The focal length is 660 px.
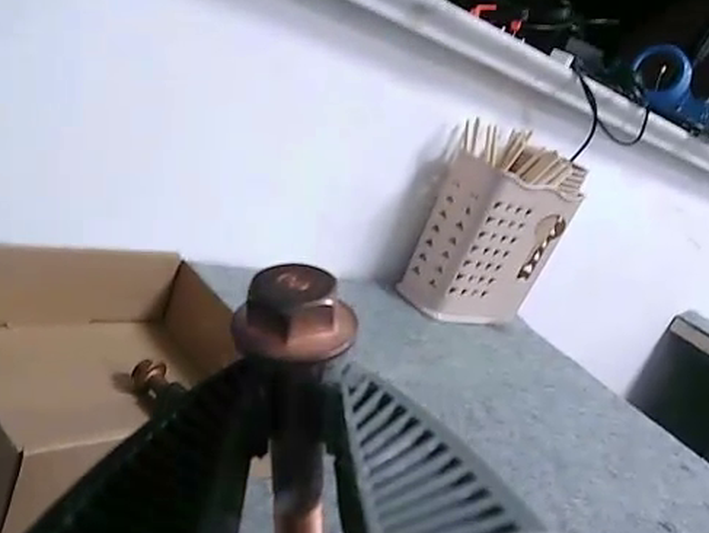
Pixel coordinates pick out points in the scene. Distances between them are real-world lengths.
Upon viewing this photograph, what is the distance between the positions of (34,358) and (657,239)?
2.744 ft

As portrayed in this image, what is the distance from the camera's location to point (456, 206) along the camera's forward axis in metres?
0.616

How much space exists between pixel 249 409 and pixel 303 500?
0.027 meters

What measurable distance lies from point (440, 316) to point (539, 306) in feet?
0.858

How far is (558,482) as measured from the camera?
1.514 feet

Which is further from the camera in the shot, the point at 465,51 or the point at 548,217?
the point at 548,217

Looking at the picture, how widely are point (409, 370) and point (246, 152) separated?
0.216 metres

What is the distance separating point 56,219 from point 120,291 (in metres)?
0.098

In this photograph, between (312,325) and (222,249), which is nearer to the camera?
(312,325)

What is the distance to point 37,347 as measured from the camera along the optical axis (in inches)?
13.91

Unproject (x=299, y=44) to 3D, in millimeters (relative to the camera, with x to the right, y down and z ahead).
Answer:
(-41, -166, 489)

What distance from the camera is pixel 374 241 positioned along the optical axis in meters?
0.640

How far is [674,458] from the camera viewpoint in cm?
58.0

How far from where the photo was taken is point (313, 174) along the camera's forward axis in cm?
55.8

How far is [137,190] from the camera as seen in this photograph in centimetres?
47.4

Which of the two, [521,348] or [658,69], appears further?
[658,69]

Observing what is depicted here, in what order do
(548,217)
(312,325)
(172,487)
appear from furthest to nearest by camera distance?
(548,217)
(312,325)
(172,487)

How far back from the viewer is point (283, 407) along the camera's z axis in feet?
0.395

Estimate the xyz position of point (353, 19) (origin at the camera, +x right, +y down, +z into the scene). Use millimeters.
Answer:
(-1, -188, 502)

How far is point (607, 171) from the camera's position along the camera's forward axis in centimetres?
78.5

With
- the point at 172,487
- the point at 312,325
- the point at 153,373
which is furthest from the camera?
the point at 153,373

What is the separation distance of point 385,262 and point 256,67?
9.98 inches

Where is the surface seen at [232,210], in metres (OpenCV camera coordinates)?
(-0.100, -0.046, 0.530)
